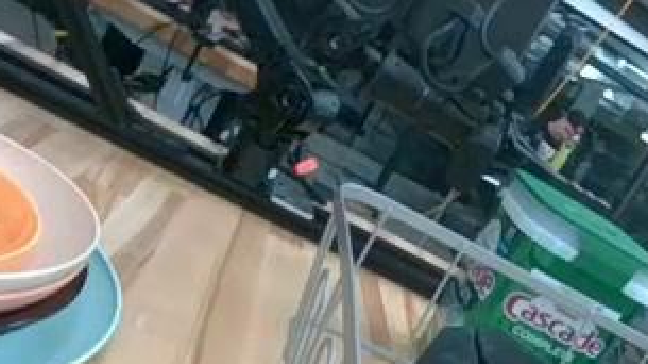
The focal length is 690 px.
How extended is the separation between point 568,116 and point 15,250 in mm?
4225

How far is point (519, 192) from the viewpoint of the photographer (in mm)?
562

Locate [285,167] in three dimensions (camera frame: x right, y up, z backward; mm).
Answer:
(-40, 15, -790)

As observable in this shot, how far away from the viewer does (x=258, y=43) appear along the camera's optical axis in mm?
761

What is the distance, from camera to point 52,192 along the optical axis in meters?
0.45

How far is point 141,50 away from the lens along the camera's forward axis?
203.4cm

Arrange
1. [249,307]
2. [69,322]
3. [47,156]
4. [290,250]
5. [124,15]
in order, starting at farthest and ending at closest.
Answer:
[124,15] → [290,250] → [47,156] → [249,307] → [69,322]

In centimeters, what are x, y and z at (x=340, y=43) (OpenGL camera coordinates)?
(2.0, 13.8, -71.6)

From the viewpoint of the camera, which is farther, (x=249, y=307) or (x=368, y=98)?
(x=368, y=98)

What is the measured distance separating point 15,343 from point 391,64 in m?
0.44

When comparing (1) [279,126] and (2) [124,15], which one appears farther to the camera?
(2) [124,15]

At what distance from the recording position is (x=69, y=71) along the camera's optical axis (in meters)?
0.81

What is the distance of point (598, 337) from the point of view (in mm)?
506

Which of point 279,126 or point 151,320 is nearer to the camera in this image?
point 151,320

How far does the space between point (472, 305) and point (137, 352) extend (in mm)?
264

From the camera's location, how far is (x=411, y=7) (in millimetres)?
696

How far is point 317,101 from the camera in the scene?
28.27 inches

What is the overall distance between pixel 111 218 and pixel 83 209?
155 mm

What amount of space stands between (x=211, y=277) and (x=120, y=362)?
162 millimetres

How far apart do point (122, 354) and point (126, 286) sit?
84 millimetres

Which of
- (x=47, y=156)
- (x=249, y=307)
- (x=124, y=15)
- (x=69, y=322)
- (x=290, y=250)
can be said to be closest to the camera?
(x=69, y=322)

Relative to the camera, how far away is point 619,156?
415.8cm

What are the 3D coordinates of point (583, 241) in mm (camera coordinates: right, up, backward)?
(194, -44, -498)
